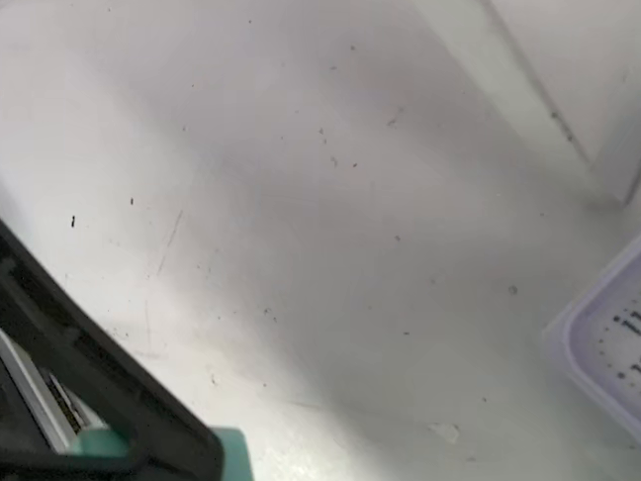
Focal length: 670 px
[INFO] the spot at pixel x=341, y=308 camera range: 10.0 in
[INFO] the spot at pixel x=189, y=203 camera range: 11.9 in
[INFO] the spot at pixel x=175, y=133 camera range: 12.4 in
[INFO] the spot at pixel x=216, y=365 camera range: 10.8 in
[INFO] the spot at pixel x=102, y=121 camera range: 13.6 in
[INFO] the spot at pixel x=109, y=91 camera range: 13.6 in
